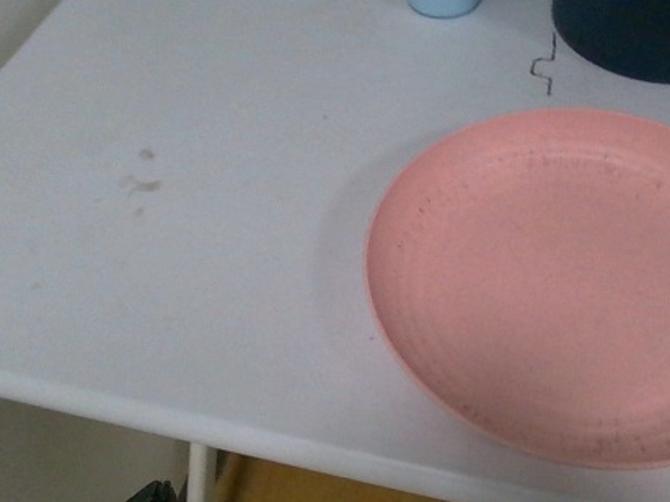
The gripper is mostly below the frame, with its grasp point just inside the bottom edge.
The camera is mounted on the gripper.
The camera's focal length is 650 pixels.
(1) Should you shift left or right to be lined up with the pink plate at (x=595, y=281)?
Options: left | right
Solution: right
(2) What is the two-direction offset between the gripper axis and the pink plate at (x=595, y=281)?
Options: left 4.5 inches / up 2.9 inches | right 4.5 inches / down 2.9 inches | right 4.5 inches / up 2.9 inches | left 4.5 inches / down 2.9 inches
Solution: right 4.5 inches / down 2.9 inches
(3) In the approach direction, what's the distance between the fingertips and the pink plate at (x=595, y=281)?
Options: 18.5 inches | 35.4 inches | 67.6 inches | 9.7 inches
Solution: 9.7 inches
